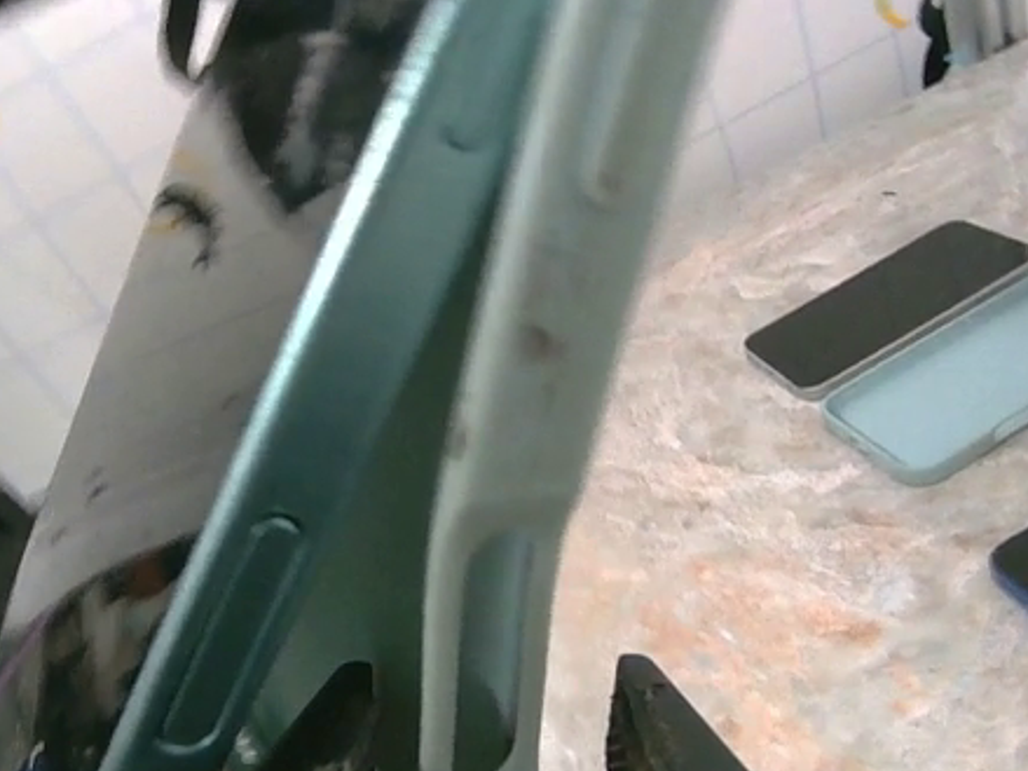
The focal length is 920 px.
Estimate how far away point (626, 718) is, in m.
0.081
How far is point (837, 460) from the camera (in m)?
0.423
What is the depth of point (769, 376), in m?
0.494
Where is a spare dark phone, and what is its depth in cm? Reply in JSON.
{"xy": [888, 308], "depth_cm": 48.4}
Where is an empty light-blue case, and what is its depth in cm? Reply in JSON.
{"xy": [1008, 371], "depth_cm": 41.5}
